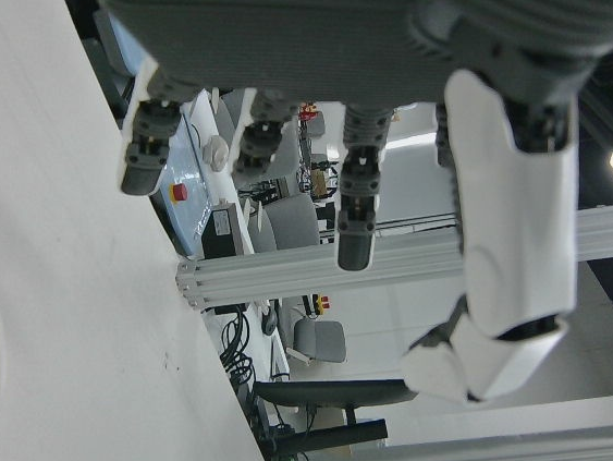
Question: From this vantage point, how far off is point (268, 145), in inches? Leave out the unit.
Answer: 8.4

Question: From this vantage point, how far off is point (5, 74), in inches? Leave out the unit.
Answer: 14.9

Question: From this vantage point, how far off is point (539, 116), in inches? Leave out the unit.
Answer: 2.8

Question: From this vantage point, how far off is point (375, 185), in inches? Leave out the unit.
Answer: 8.3

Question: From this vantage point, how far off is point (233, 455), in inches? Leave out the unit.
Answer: 32.4

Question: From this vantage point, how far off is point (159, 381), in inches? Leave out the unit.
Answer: 22.7

